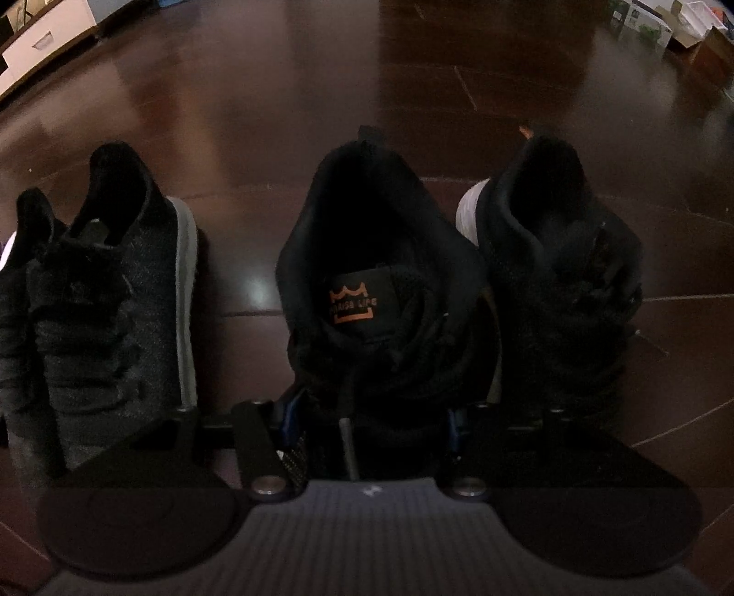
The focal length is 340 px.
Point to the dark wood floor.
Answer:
[321,92]

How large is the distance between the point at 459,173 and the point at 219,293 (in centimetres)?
23.2

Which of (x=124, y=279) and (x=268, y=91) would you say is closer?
(x=124, y=279)

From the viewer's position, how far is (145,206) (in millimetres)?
206

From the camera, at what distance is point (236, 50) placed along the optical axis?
1.453ft

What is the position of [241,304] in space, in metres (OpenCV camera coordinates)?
(-0.088, -0.004, 0.242)

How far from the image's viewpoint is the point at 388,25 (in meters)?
0.466

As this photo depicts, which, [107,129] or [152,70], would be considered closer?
[107,129]

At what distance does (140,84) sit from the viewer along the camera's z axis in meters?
0.431

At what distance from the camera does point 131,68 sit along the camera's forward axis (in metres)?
0.484

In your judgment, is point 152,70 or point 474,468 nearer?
point 474,468

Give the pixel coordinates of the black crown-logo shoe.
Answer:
(386, 294)

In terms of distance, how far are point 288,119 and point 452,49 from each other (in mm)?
313

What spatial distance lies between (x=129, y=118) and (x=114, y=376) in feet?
1.435

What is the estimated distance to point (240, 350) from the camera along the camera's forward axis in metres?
0.228

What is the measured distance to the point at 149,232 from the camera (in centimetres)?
21.0

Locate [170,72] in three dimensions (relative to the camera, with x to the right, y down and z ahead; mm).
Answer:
(-342, -421, 434)

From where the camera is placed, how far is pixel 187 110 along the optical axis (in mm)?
362

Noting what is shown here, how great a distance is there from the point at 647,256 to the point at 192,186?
1.494ft
